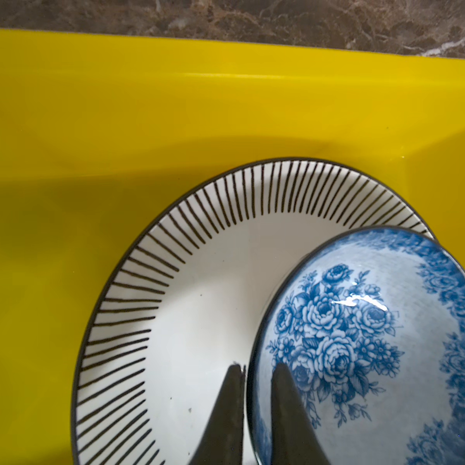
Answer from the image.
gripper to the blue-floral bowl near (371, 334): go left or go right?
My answer: right.

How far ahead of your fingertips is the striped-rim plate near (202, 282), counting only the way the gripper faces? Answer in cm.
5.4 cm more.

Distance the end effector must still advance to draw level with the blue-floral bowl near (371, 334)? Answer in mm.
Estimated 45 mm.

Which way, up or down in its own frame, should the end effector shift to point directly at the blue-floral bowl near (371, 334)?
For pointing at the blue-floral bowl near (371, 334), the required vertical shift in the gripper's own frame is down.

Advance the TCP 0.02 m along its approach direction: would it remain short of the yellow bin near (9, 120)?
yes

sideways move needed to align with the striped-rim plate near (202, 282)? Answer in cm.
For the striped-rim plate near (202, 282): 2.8 cm to the left.

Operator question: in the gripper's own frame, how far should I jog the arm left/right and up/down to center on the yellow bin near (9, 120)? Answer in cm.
To line the gripper up with the yellow bin near (9, 120) in its own frame, it should move 8.5 cm to the left and 8.0 cm up.

